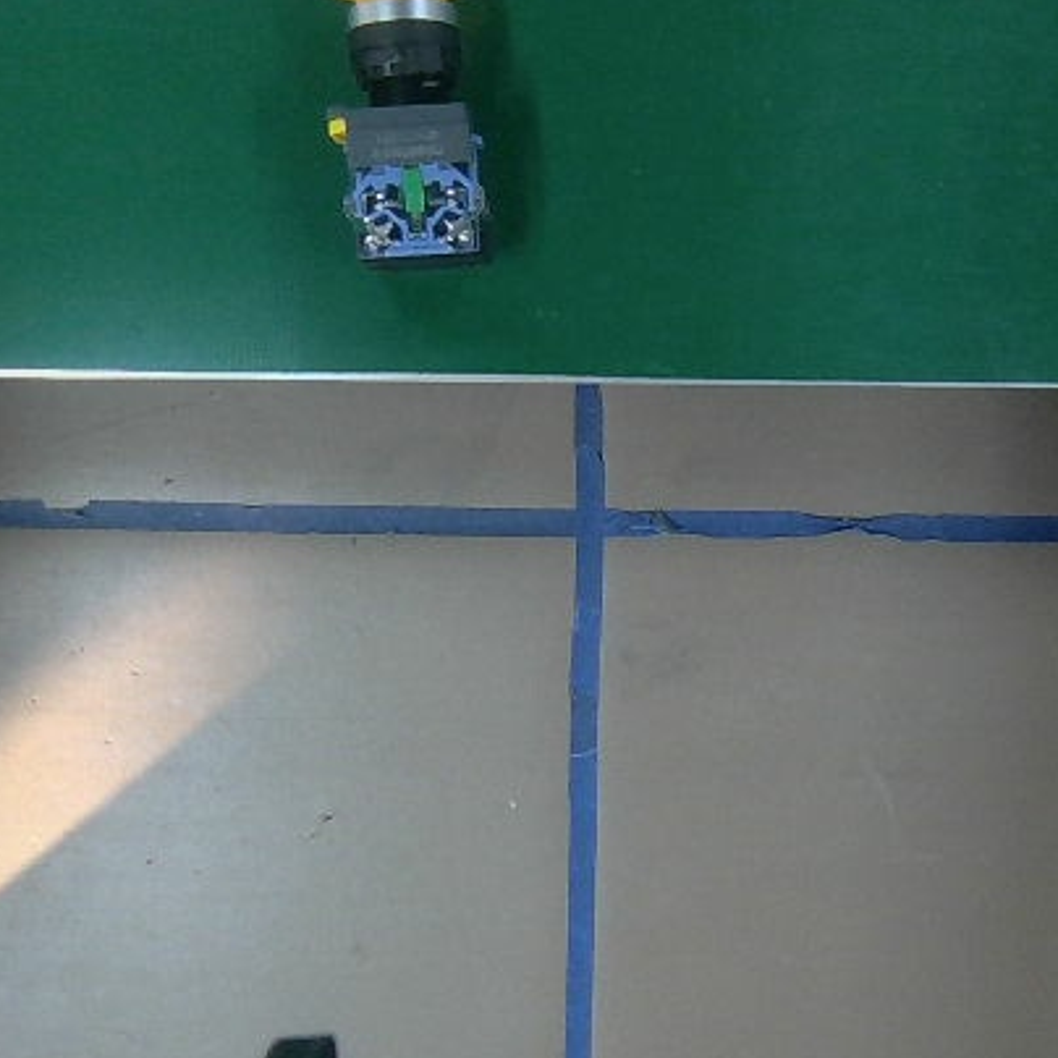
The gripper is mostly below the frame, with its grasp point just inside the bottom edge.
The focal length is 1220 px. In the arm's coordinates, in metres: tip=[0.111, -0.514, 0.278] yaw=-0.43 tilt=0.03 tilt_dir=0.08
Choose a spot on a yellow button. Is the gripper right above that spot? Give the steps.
Yellow button: at (412, 184)
Going straight down, the gripper lands at: (629, 700)
Gap right in the image ≈ -0.057 m
Gap up in the image ≈ 0.154 m
Image right, in the arm's axes = (cos(yaw), sin(yaw)) = (cos(-0.43), sin(-0.43)) = (0.909, -0.417)
Image up, in the arm's axes = (-sin(yaw), cos(yaw)) = (0.417, 0.909)
Move = gap right × image right + gap up × image up = -0.057 × (0.909, -0.417) + 0.154 × (0.417, 0.909) = (0.012, 0.164) m
Target = tip + move = (0.111, -0.514) + (0.012, 0.164) = (0.123, -0.350) m
Length of the move = √(0.012² + 0.164²) = 0.164 m
Lined up (within 0.02 m)? 0.164 ≥ 0.02, so no
